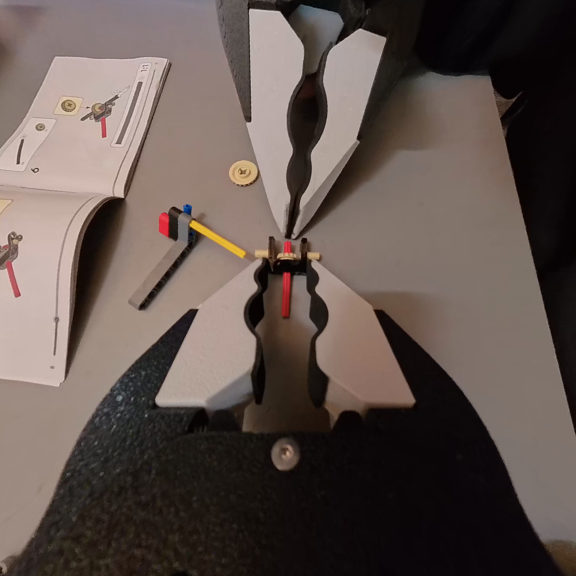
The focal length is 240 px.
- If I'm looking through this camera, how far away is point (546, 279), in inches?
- Depth: 6.0 inches.
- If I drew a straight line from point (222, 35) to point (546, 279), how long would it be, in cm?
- Looks like 22.6 centimeters.
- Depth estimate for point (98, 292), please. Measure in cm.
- 15.6 centimeters, roughly.
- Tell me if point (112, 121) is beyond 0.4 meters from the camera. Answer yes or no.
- No
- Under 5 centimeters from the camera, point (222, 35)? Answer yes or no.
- No
